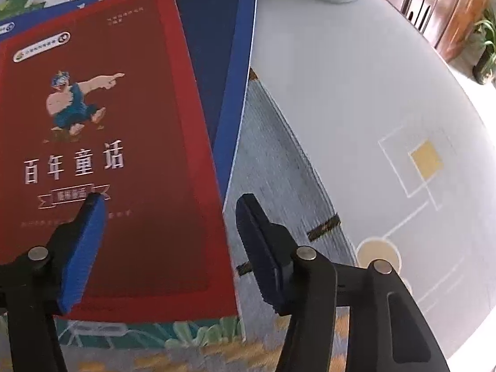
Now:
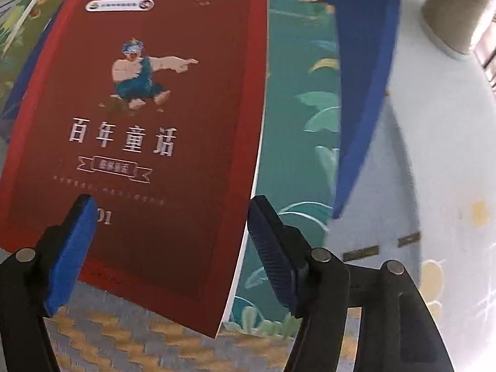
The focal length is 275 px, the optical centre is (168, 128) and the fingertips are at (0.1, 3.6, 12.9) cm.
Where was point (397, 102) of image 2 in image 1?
[271, 80]
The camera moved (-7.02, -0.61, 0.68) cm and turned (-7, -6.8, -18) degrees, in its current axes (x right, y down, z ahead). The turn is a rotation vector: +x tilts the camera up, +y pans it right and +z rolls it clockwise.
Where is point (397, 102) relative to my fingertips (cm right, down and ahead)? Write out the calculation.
In image 1: (271, 80)
Lens distortion: too large to triangulate
Depth by eye ≈ 14.4 cm
Right of the camera ≈ 16.3 cm
Down from the camera ≈ -1.9 cm
Offset = (right, down, depth) - fingertips = (16.3, -1.9, 14.4) - (0.1, 3.6, 12.9) = (16.2, -5.5, 1.5) cm
Would the fingertips close on that exact spot? no
